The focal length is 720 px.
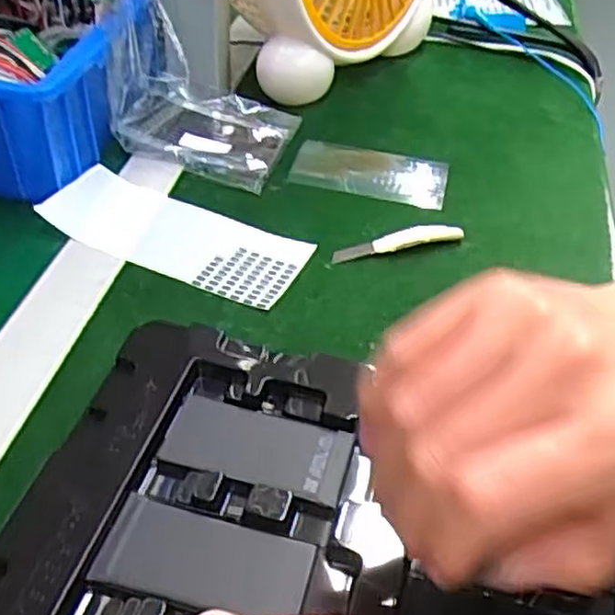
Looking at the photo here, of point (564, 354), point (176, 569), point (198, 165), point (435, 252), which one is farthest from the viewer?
point (198, 165)

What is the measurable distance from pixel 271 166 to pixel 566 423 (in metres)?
0.351

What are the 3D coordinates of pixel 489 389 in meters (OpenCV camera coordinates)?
(0.051, 0.023, 0.200)

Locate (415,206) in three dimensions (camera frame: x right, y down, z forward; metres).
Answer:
(0.073, -0.068, 0.485)

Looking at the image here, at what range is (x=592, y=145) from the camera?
0.552 m

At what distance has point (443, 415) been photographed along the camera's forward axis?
0.202 meters

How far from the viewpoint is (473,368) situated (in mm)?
206

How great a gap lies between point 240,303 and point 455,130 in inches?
10.00

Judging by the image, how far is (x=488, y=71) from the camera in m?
0.638

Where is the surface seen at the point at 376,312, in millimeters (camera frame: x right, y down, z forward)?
(40, 3, 412)

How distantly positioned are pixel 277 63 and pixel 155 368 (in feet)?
1.022

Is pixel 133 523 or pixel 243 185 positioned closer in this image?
pixel 133 523

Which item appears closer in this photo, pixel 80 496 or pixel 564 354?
pixel 564 354

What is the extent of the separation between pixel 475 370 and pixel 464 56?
528 mm

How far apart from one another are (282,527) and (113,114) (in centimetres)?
32.1

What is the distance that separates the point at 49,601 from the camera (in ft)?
0.817

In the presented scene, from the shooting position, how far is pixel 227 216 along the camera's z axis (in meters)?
0.462

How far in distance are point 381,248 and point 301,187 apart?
0.084 meters

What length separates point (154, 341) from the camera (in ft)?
1.109

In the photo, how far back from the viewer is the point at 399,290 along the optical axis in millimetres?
428

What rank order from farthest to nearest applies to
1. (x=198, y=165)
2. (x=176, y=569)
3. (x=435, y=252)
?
(x=198, y=165), (x=435, y=252), (x=176, y=569)

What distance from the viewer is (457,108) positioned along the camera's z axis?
0.585 metres
